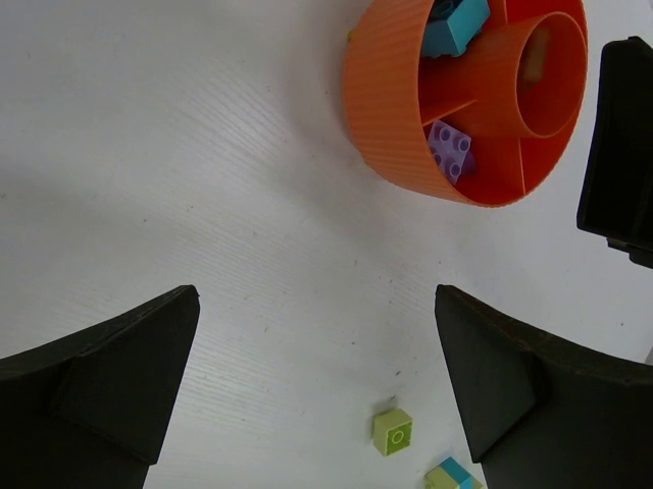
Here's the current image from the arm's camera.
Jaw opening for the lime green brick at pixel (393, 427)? 4 cm
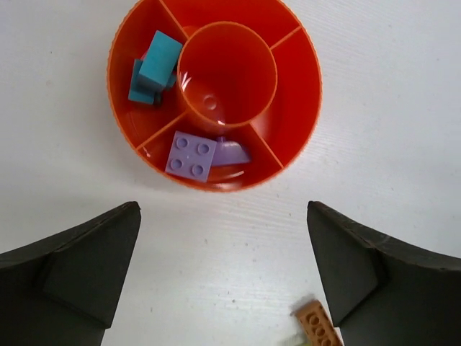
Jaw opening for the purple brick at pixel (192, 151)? 3 cm
